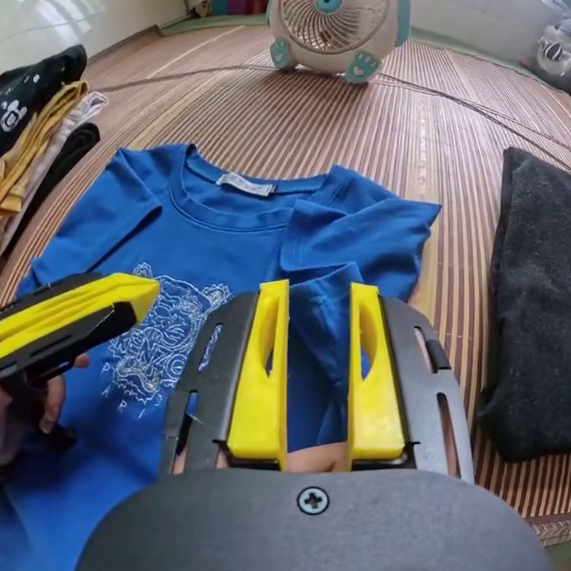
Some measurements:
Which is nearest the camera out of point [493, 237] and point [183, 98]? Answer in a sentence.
The closer one is point [493, 237].

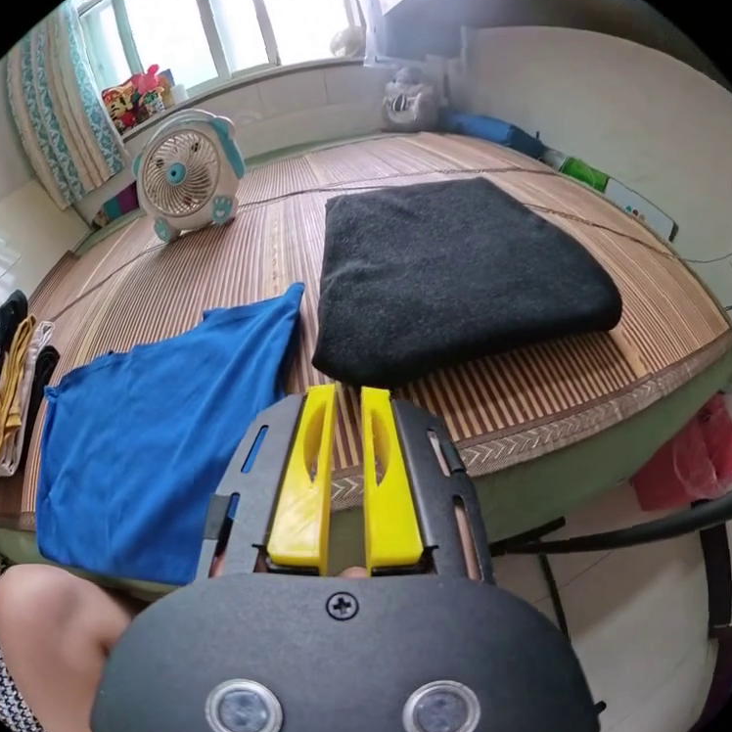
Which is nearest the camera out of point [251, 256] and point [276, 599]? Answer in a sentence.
The closer one is point [276, 599].

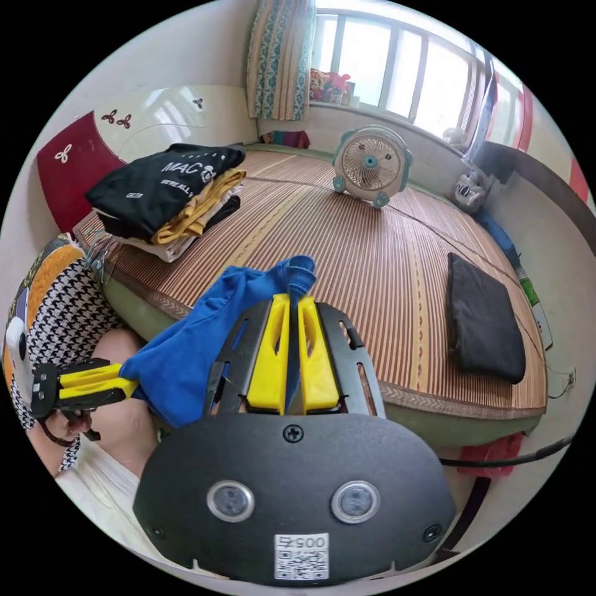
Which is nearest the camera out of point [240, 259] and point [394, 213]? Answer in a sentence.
The closer one is point [240, 259].

